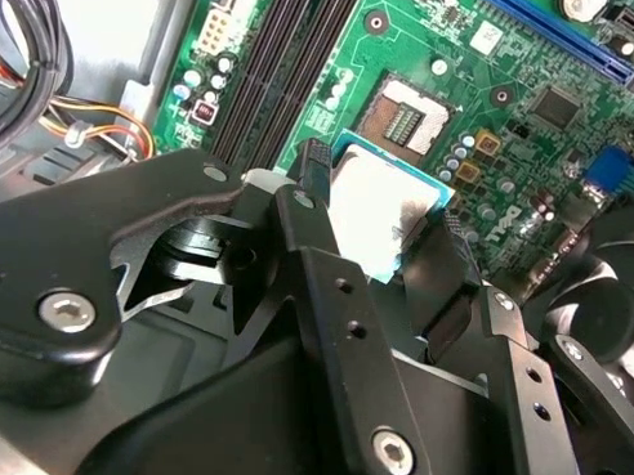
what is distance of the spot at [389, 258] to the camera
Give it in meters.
around 0.157 m
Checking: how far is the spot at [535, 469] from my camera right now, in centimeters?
around 7.1 cm
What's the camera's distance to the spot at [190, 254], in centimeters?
around 10.7 cm
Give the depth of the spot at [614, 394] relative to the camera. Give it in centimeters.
around 10.5 cm
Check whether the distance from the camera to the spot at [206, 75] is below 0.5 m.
yes
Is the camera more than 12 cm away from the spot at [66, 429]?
no
